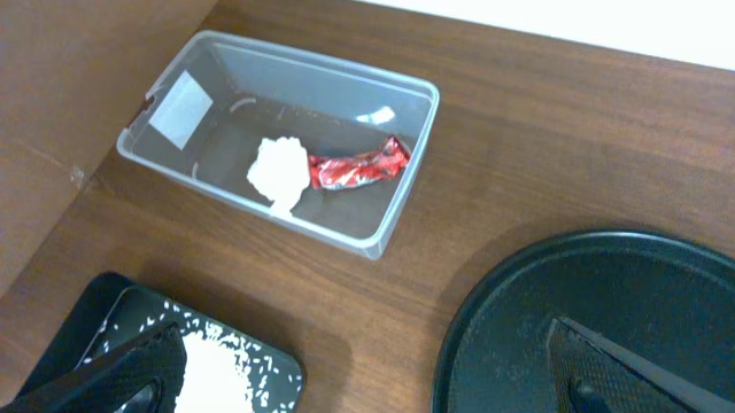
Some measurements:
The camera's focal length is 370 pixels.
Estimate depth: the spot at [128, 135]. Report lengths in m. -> 0.425
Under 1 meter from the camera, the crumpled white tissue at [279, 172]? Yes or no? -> yes
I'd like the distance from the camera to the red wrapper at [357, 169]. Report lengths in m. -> 0.429
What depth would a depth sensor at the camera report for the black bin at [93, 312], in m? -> 0.414
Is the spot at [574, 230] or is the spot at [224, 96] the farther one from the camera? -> spot at [224, 96]
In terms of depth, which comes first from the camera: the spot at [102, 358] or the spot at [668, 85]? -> spot at [102, 358]
